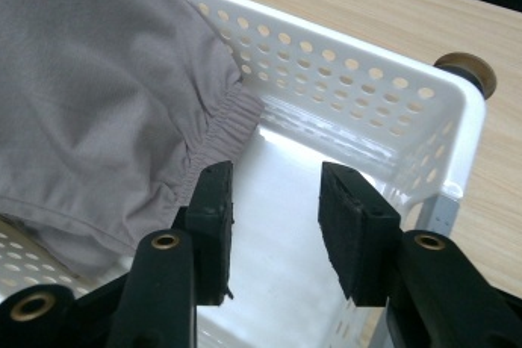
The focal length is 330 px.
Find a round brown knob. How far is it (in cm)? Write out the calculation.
Position in the image: (466, 67)
Endpoints: (445, 54), (495, 86)
Span in the image = √((495 - 445)² + (86 - 54)²) = 59 px
Real span ≈ 4.7 cm
Distance from the camera = focal length · real span / span in the image = 330 · 4.7 / 59 = 26.3 cm
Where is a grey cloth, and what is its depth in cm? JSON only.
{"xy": [64, 99], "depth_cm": 19.7}
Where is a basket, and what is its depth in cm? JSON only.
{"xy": [382, 82], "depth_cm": 19.8}
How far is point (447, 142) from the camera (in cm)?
17.1
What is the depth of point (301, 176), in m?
0.25
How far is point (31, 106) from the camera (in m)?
0.19
